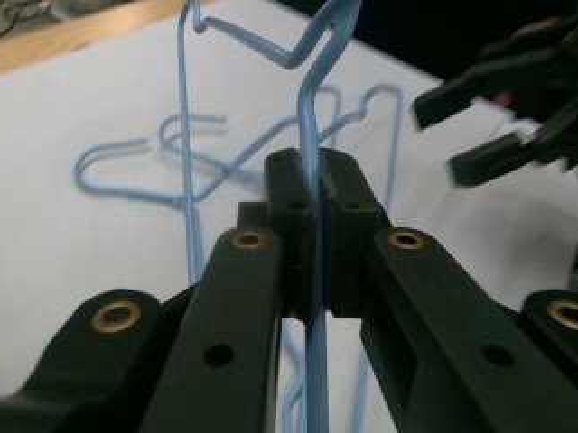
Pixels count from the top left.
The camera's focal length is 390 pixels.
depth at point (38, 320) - 8.8 inches
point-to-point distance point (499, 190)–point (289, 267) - 13.0 inches
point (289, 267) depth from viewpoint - 3.5 inches
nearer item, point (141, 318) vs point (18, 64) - point (141, 318)
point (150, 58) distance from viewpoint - 16.4 inches
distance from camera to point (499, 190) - 14.0 inches
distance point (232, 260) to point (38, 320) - 8.2 inches
